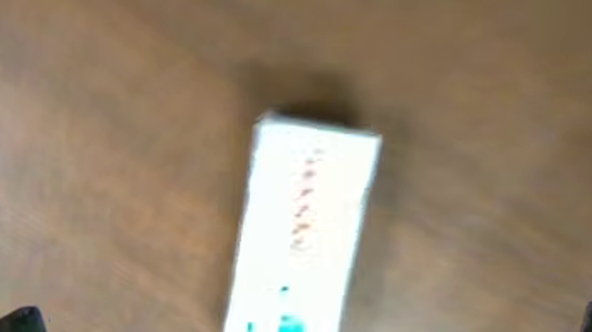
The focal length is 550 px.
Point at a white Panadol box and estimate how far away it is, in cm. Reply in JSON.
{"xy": [314, 158], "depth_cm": 23.2}
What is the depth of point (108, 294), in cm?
26.3
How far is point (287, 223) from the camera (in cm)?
23.3
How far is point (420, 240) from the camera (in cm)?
27.3
